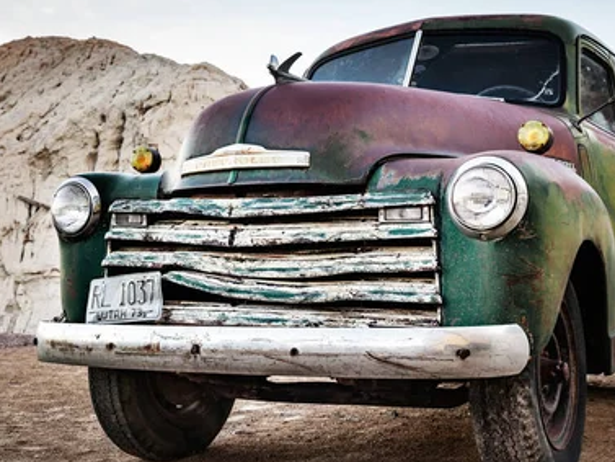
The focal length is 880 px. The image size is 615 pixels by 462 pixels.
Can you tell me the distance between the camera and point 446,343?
2578mm

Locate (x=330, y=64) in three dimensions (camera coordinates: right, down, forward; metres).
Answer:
(0.12, -0.91, 4.82)

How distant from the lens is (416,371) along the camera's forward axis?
2608mm

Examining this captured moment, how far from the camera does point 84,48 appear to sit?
2564 centimetres

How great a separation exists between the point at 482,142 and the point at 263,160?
87cm

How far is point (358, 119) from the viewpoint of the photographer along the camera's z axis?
3.13 meters

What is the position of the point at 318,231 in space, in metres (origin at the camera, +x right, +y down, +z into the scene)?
(0.04, 0.00, 2.94)

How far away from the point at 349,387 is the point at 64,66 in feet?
77.5

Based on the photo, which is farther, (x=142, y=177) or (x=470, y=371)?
(x=142, y=177)

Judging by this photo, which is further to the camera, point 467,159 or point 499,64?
point 499,64

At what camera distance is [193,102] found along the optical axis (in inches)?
792

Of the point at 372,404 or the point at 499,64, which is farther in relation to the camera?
the point at 499,64

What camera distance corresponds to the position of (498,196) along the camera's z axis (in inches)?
108

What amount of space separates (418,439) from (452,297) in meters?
1.83

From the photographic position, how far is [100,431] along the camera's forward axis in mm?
4764

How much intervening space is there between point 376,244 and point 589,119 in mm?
1991

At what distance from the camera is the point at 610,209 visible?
415 centimetres

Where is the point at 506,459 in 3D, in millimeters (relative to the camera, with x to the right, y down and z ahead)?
(660, 757, 2946)

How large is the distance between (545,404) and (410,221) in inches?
37.7

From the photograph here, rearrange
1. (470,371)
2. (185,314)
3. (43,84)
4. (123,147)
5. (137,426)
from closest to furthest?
(470,371)
(185,314)
(137,426)
(123,147)
(43,84)

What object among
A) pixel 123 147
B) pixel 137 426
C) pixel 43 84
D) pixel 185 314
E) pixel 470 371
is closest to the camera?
pixel 470 371

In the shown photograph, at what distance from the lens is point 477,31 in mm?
4378

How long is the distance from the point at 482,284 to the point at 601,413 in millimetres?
2916
